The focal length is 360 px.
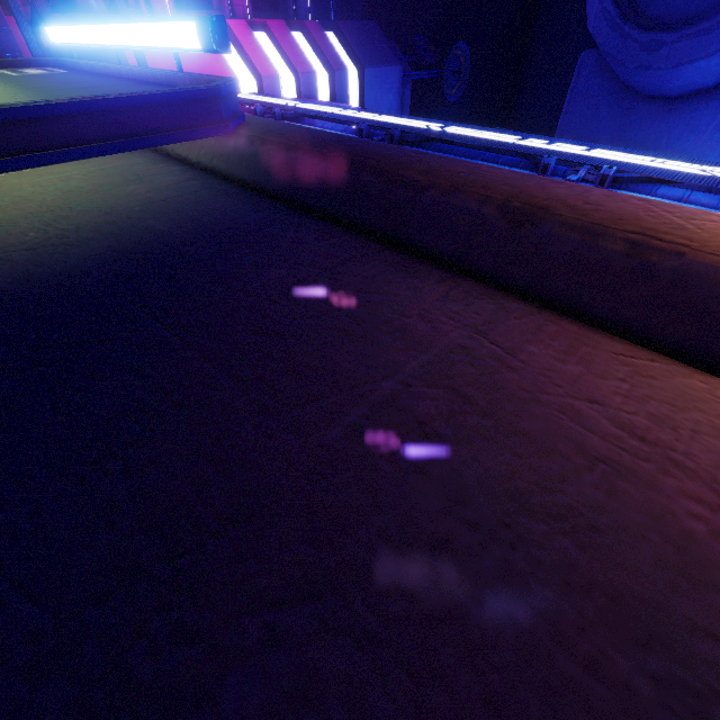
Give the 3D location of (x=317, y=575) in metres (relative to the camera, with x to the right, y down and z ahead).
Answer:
(-0.12, 0.63, 1.06)

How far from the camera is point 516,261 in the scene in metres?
2.18

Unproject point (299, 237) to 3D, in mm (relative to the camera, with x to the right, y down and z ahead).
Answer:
(-466, -945, 2787)

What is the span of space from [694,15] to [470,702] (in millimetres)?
17621

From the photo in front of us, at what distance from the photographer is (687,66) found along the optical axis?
36.6ft

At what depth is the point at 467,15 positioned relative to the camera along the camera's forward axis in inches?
1554

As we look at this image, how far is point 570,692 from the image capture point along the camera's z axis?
2.85 feet

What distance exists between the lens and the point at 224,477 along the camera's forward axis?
129cm

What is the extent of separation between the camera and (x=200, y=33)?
12.3 feet

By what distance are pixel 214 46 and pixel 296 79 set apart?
67.9ft

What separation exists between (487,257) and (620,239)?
681mm

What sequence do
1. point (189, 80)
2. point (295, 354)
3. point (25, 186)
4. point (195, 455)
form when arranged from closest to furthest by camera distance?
point (195, 455)
point (295, 354)
point (25, 186)
point (189, 80)

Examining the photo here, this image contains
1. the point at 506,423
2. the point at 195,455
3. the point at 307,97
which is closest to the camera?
the point at 195,455

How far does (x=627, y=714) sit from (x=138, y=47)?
7.54 meters

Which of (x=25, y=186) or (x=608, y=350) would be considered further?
(x=25, y=186)

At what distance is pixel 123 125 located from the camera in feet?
10.3

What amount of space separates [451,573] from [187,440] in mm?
1058

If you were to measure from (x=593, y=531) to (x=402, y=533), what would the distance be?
0.61 metres

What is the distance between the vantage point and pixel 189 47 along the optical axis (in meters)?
4.13

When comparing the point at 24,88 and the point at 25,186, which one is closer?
the point at 25,186

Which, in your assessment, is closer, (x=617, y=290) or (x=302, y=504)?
(x=302, y=504)

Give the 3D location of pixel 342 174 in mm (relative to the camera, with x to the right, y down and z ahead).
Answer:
(-145, -1537, 2990)

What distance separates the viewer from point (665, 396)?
1568 mm
